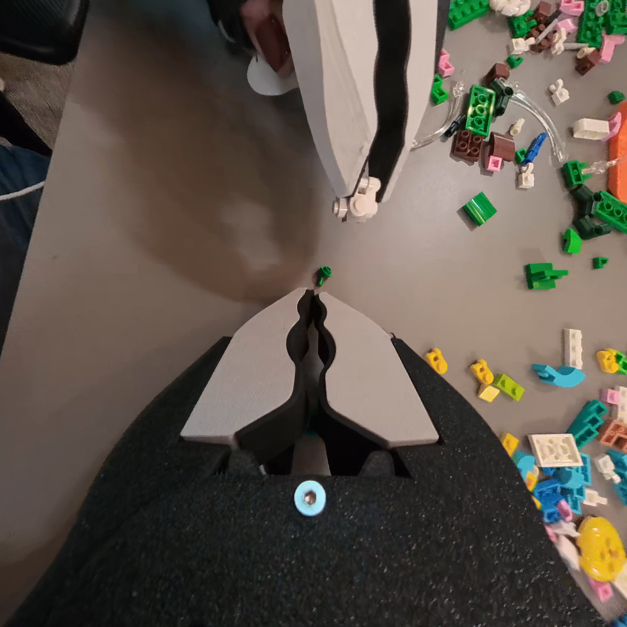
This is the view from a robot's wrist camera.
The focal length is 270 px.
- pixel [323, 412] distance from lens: 7 cm
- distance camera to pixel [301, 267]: 15 cm
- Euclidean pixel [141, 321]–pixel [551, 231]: 25 cm
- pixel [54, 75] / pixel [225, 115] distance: 119 cm
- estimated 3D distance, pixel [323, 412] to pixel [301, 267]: 9 cm
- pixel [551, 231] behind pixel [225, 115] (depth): 2 cm
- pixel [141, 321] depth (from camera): 13 cm
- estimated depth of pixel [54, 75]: 83 cm
